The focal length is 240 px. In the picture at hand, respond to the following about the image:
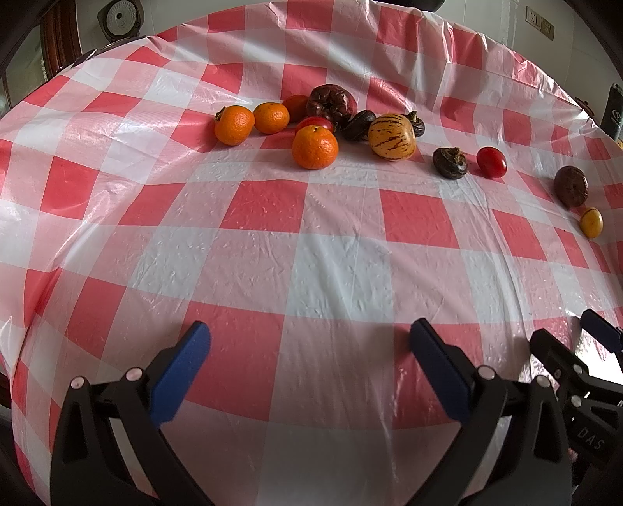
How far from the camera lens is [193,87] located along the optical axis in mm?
209

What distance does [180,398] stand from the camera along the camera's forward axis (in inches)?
2.74

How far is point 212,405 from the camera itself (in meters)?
0.090

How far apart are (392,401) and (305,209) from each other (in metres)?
0.130

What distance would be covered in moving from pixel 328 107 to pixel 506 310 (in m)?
0.242

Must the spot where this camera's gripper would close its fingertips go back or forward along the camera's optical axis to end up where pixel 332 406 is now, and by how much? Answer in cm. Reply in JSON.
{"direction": "back", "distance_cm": 3.8}

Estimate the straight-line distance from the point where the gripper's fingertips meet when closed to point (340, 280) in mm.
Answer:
27

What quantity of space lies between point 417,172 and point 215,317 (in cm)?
20.3

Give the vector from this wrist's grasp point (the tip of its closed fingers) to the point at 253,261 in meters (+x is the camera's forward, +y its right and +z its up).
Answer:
(0.009, -0.034, 0.032)

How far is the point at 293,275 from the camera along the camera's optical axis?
134mm

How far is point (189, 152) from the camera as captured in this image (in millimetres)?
218

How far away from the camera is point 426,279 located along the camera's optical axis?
0.131m

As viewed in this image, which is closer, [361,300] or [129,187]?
[361,300]

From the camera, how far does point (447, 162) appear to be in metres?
0.185

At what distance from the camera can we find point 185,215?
16.5 cm

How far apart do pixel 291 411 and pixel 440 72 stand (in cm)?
37.3

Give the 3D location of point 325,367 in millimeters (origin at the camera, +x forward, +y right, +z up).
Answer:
(104, 7, -52)

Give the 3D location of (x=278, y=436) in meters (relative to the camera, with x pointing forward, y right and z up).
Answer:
(0.083, -0.014, -0.080)

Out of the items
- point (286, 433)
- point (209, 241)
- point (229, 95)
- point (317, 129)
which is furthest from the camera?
point (229, 95)

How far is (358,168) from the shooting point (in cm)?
19.8

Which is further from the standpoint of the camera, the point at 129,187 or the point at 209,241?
the point at 129,187

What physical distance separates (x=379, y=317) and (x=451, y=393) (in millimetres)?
58

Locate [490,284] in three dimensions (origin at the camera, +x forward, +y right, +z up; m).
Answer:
(0.127, 0.121, -0.019)

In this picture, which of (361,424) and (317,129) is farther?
(317,129)

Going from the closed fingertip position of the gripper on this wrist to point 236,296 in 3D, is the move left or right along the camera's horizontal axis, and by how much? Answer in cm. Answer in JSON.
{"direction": "left", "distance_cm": 4.1}

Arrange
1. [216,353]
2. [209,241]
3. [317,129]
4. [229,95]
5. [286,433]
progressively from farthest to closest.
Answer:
1. [229,95]
2. [317,129]
3. [209,241]
4. [216,353]
5. [286,433]

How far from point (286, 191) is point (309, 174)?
2.8 centimetres
